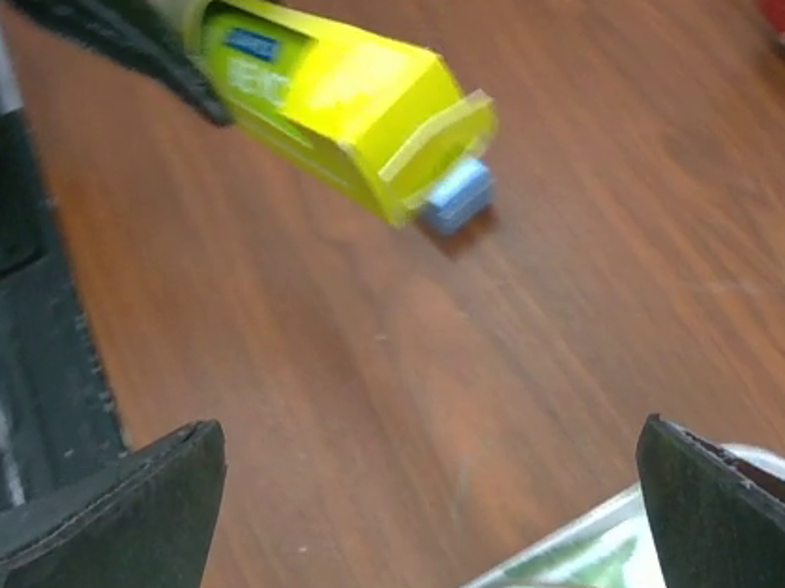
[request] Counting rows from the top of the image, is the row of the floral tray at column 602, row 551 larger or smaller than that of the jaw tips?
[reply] larger
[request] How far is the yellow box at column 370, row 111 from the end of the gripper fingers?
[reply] 8.9 centimetres
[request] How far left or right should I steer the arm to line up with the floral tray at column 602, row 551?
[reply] 8.1 centimetres to the right
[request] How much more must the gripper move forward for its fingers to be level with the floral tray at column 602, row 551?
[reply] 6.8 centimetres
